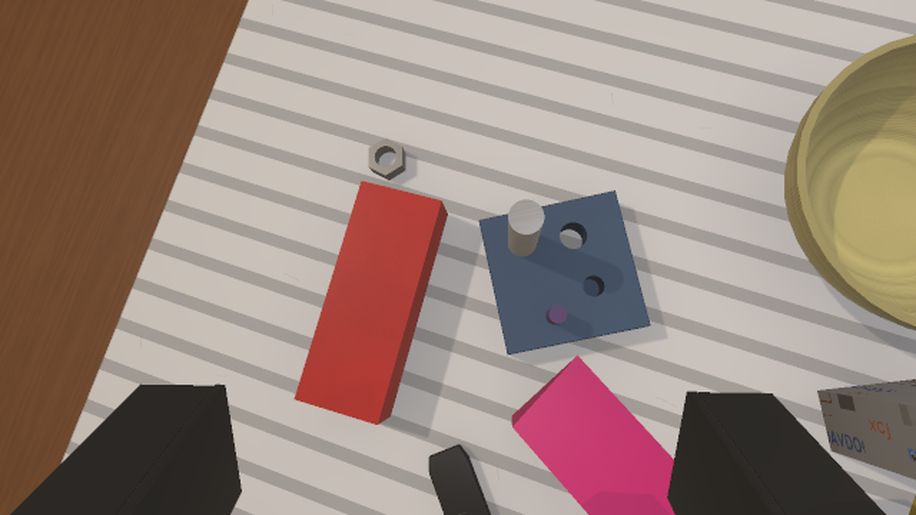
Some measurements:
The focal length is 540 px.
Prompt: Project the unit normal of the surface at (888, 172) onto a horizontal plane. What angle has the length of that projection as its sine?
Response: Approximately 0 degrees.

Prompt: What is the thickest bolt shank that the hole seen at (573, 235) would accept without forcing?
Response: Approximately 1.2 cm.

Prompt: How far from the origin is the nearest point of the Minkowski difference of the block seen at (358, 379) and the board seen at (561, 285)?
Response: Approximately 1.6 cm.

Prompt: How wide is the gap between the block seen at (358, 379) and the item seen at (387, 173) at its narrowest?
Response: Approximately 0.9 cm.

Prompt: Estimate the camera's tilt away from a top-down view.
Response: Approximately 10 degrees.

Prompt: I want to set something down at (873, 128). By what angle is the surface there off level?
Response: Approximately 38 degrees.

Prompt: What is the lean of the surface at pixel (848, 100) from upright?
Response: Approximately 31 degrees.

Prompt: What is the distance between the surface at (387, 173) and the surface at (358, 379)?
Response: Approximately 9.4 cm.

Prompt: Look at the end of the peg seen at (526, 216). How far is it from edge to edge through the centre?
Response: Approximately 1.2 cm.

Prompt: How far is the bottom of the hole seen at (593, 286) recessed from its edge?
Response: Approximately 1.4 cm.

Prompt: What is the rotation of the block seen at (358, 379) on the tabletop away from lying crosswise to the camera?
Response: Approximately 75 degrees.

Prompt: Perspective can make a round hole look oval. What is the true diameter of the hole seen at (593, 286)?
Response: Approximately 0.9 cm.

